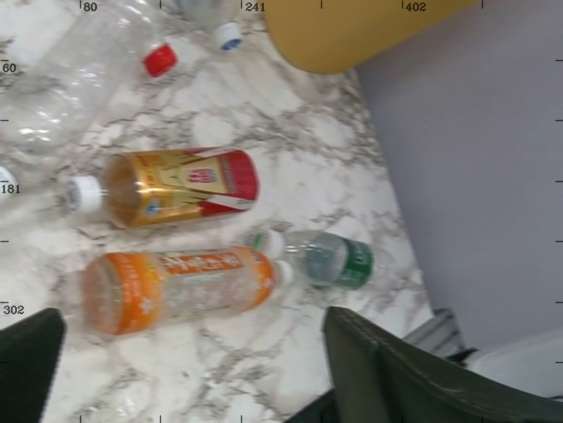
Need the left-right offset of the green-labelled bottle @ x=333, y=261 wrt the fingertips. Maybe 14.6 cm to the right.
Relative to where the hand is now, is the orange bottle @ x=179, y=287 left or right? My answer: left.
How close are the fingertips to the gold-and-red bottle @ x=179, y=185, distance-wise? I estimate 25.4 cm.
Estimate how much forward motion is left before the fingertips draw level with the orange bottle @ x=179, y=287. The orange bottle @ x=179, y=287: 13.8 cm.
